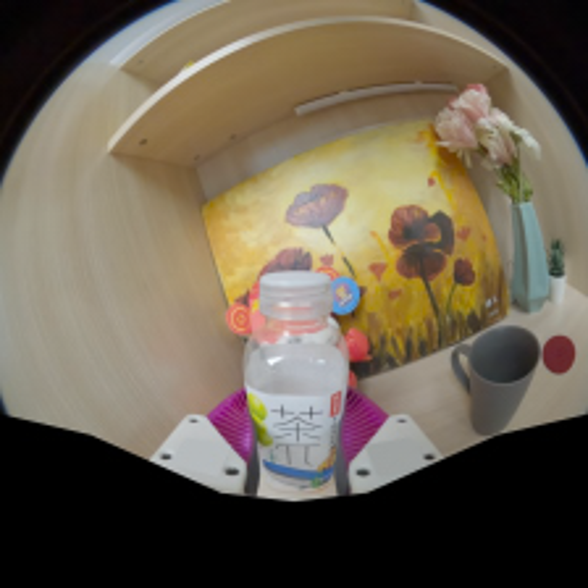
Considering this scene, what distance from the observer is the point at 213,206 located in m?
0.402

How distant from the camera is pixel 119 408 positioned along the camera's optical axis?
149 mm

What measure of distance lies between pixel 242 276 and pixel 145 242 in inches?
7.18

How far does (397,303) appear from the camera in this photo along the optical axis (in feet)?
1.089

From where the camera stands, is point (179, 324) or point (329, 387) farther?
point (179, 324)

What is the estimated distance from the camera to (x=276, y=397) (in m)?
0.097

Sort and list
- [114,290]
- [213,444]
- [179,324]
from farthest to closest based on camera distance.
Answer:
[179,324], [114,290], [213,444]

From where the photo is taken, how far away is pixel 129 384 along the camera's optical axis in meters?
0.175

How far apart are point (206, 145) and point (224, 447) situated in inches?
18.25

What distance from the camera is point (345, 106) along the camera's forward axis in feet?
1.087

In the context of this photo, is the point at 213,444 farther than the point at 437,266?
No

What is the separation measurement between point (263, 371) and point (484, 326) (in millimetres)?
399

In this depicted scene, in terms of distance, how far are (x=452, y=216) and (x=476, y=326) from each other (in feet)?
0.629

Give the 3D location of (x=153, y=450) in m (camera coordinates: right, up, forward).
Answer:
(-0.149, -0.166, 0.160)

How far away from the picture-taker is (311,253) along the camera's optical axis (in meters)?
0.361

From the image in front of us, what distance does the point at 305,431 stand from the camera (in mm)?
99

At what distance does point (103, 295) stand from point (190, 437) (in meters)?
0.194

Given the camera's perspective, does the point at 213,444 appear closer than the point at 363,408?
Yes

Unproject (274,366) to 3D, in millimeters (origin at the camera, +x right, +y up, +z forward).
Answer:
(-9, -32, 98)

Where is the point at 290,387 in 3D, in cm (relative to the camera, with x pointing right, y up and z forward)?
(-0.2, -4.2, 9.6)

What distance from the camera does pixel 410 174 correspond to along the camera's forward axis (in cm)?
30.5

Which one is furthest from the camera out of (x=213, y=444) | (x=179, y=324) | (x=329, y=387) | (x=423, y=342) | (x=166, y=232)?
(x=423, y=342)

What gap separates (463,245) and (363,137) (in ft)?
0.816
